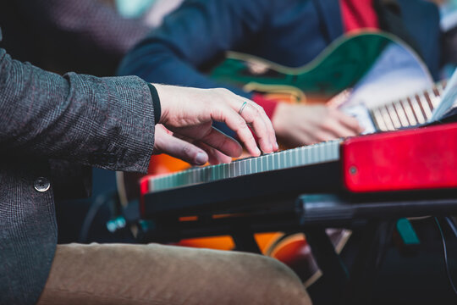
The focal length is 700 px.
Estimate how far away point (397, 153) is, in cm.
61.6
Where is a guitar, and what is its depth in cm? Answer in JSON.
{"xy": [331, 85], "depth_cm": 113.0}
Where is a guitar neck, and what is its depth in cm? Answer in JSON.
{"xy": [407, 110], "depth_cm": 101.0}
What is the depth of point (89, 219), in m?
1.403
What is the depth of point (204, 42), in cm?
120.4
